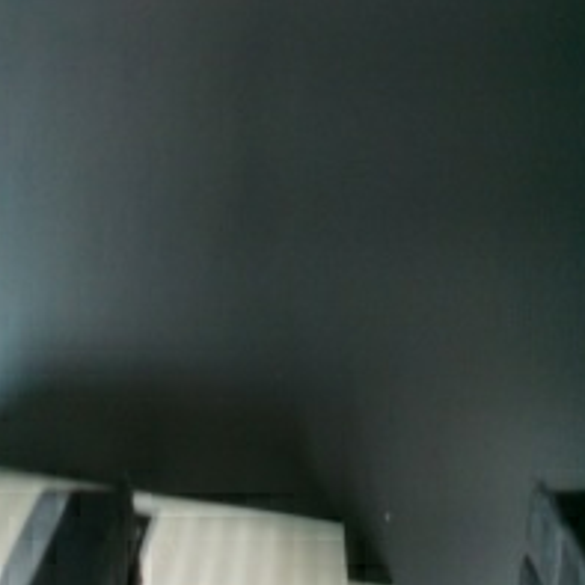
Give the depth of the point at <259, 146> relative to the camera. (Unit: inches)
Estimated at 6.2 in.

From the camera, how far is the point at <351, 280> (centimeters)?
Roughly 16.4 cm from the viewpoint.

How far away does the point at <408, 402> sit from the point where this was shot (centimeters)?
It's roughly 17.1 cm from the lens.

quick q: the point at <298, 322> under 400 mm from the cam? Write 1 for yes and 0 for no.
1

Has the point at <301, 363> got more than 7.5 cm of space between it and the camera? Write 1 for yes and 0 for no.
1

